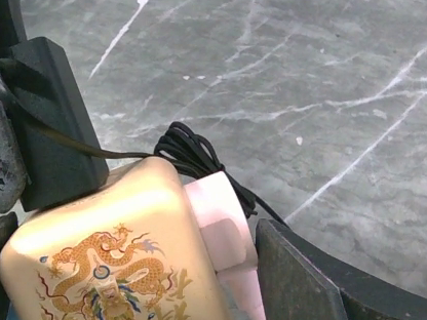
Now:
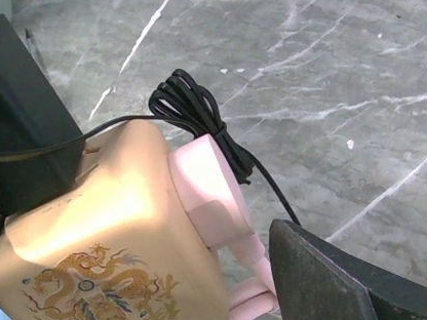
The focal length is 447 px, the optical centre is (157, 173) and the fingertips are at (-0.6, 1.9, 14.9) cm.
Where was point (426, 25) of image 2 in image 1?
[360, 43]
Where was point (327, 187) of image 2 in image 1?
[280, 177]
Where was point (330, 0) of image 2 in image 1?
[279, 20]
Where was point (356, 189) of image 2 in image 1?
[305, 178]
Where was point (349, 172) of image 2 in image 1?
[299, 165]
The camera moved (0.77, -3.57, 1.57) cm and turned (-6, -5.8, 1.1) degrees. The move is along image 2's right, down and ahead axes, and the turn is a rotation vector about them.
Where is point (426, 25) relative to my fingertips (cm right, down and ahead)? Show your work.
Match in image 1: (360, 43)
Lens distortion: small
With the camera's turn undone = (360, 43) rotated by (6, 5.8, -1.1) degrees = (424, -23)
Disparity in y = -23 − 25 = -48 px
Pixels from centre = -23 − 173 = -196 px
Depth = (focal length × move down − pixels from centre × move ahead) ÷ disparity = (447 × (-3.57) − (-196) × 1.57) ÷ (-48) = (-1595.79 − (-307.72)) ÷ (-48) = -1288.07 ÷ (-48) = 26.8 cm
Right of the camera ≈ 16.3 cm
Down from the camera ≈ -9.0 cm
Offset = (right, down, depth) − fingertips = (16.3, -9.0, 26.8) − (-0.6, 1.9, 14.9) = (16.9, -10.9, 11.9) cm
Between the fingers? no
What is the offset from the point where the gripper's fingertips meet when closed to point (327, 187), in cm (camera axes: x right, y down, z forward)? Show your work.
Match in image 1: (280, 177)
Lens distortion: small
With the camera's turn undone = (280, 177) rotated by (6, 5.8, -1.1) degrees = (331, 126)
Disparity in y = 126 − 187 = -61 px
Pixels from centre = 126 − 173 = -47 px
Depth = (focal length × move down − pixels from centre × move ahead) ÷ disparity = (447 × (-3.57) − (-47) × 1.57) ÷ (-61) = (-1595.79 − (-73.79)) ÷ (-61) = -1522 ÷ (-61) = 25.0 cm
Right of the camera = (x − centre x) × depth ÷ focal length = (327 − 157) × 25.0 ÷ 447 = 9.5 cm
Down from the camera = (y − centre y) × depth ÷ focal length = (187 − 173) × 25.0 ÷ 447 = 0.8 cm
Offset = (right, down, depth) − fingertips = (9.5, 0.8, 25.0) − (-0.6, 1.9, 14.9) = (10.1, -1.1, 10.1) cm
Between the fingers? no
